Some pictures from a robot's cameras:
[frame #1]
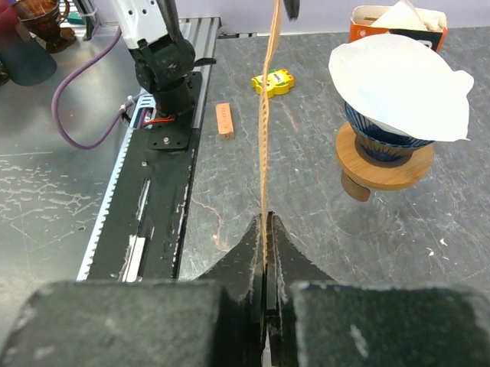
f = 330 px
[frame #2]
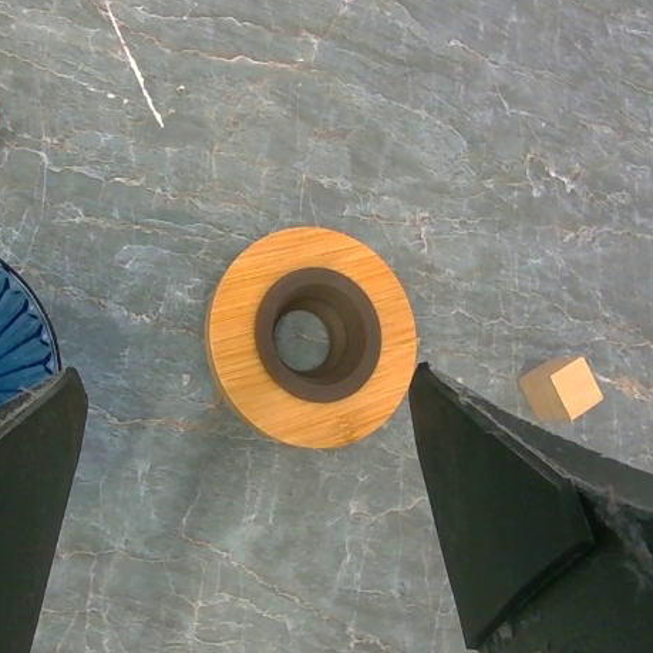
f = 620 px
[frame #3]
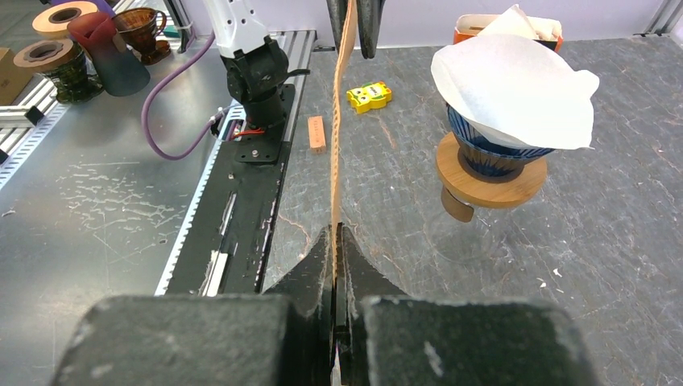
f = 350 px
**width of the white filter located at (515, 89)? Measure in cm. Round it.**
about 8 centimetres

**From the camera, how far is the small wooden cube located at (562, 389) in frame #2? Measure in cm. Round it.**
about 31 centimetres

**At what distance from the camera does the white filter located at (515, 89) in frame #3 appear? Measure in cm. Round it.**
about 24 centimetres

